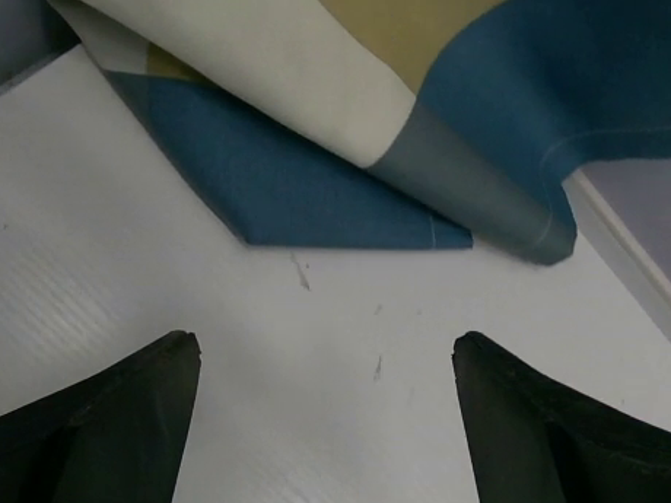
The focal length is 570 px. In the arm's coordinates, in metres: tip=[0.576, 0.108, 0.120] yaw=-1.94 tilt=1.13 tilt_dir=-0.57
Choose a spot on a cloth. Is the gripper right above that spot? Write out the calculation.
Cloth: at (550, 47)
Going straight down, the gripper lands at: (244, 365)
Error right in the image: about 0.139 m
Error up in the image: about 0.156 m
Image right, in the arm's axes = (cos(yaw), sin(yaw)) = (cos(-1.94), sin(-1.94)) = (-0.361, -0.933)
Image up, in the arm's axes = (-sin(yaw), cos(yaw)) = (0.933, -0.361)
Move = error right * image right + error up * image up = 0.139 * (-0.361, -0.933) + 0.156 * (0.933, -0.361) = (0.095, -0.186) m
New position = tip + move = (0.576, 0.108) + (0.095, -0.186) = (0.671, -0.078) m
Distance to move = sqrt(0.095^2 + (-0.186)^2) = 0.209 m
Lined up (within 0.02 m)? 0.209 >= 0.02, so no
